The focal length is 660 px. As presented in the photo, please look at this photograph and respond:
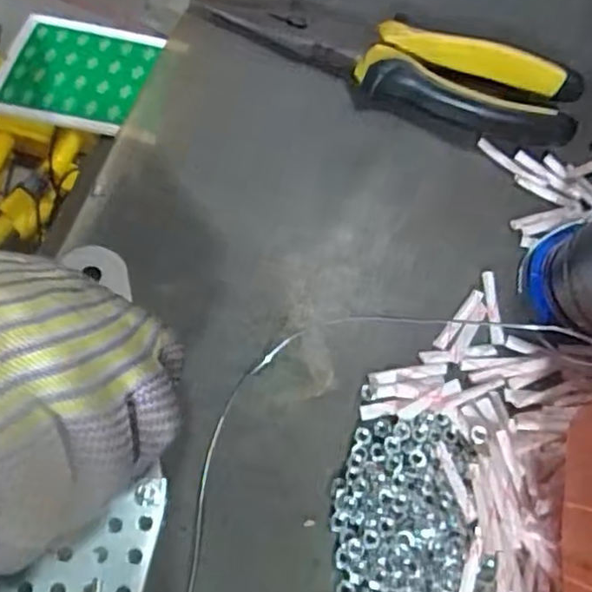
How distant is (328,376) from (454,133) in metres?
0.14

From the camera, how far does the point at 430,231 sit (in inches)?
11.93

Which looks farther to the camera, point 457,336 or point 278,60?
point 278,60

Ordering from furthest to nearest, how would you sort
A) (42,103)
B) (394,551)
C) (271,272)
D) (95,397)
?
(42,103)
(271,272)
(394,551)
(95,397)

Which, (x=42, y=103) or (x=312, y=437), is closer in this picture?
(x=312, y=437)

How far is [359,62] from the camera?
0.31 meters

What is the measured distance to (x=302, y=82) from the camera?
0.31m

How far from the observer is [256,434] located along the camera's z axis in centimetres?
25.4

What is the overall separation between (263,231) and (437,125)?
0.333ft

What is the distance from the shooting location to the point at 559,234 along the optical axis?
30.7cm

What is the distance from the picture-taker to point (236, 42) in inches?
12.33

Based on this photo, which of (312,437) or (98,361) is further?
(312,437)

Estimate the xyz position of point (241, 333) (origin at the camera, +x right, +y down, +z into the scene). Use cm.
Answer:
(-2.3, 1.5, 26.7)

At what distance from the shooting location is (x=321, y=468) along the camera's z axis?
0.25 metres

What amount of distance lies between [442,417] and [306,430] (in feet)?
0.18

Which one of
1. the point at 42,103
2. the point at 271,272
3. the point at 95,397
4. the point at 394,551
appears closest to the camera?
the point at 95,397

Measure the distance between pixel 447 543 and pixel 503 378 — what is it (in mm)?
72

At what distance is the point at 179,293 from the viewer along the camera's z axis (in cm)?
26.7

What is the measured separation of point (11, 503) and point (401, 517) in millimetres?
141

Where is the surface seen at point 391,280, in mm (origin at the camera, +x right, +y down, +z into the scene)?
(40, -7, 289)

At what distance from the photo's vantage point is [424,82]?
0.31 m

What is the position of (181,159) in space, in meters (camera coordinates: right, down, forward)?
(-0.051, -0.060, 0.287)

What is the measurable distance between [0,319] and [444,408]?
0.570ft
